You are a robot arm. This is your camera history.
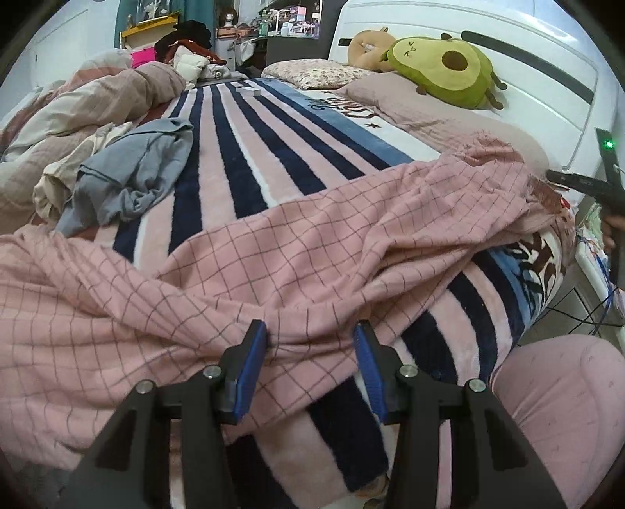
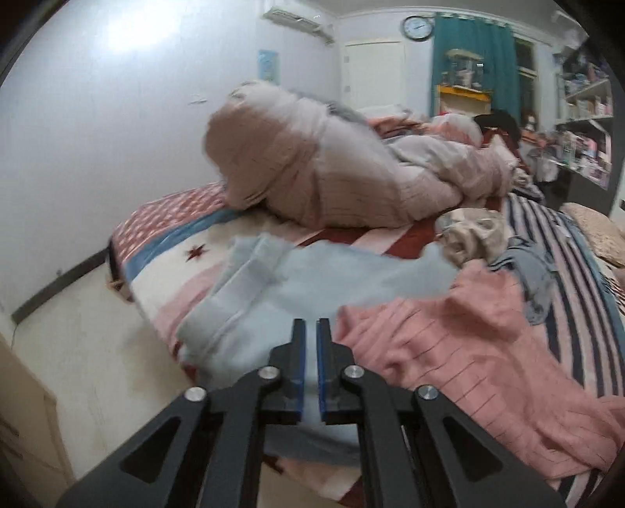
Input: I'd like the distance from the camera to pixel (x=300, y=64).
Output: 2.123 metres
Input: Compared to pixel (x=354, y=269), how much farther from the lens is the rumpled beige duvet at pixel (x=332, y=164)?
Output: 0.157 metres
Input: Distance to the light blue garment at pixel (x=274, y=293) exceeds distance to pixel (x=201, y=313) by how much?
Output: 0.077 metres
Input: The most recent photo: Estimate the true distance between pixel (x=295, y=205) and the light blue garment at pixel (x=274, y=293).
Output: 0.277 metres
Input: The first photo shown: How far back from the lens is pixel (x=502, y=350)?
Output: 0.158 metres
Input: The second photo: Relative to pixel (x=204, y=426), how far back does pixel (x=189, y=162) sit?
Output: 1.635 metres
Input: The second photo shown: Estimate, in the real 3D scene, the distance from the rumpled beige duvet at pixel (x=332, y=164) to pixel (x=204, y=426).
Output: 0.432 metres
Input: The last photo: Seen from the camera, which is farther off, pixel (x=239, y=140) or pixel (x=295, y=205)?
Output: pixel (x=295, y=205)
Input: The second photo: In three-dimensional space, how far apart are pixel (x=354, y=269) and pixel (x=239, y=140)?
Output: 0.291 metres
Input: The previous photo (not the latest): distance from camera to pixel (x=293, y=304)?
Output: 0.144 metres
